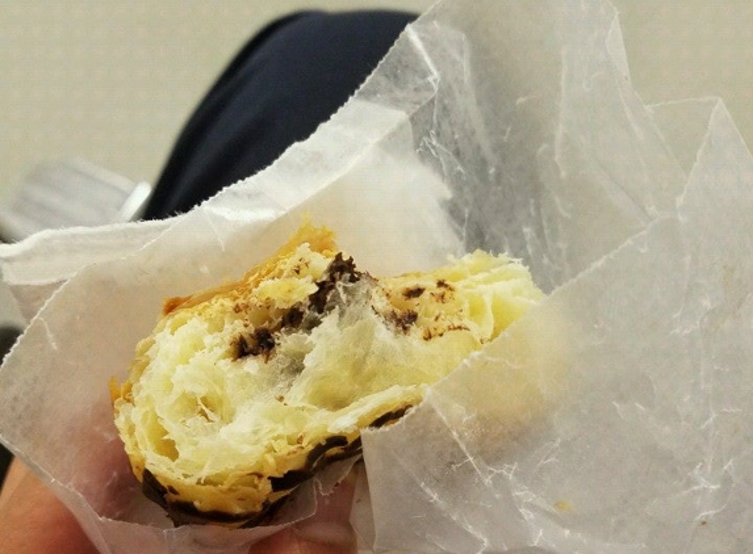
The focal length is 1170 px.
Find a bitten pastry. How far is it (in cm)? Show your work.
Location: (297, 369)
Opposite edges: (128, 452), (518, 263)
Apparent size = √((518 − 128)² + (452 − 263)²) = 433 px
Real size ≈ 8.5 cm
Distance from the camera = focal length × real size ÷ apparent size = 1170 × 8.5 ÷ 433 = 23.0 cm
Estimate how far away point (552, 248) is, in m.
0.261
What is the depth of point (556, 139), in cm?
25.5
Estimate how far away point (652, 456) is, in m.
0.221
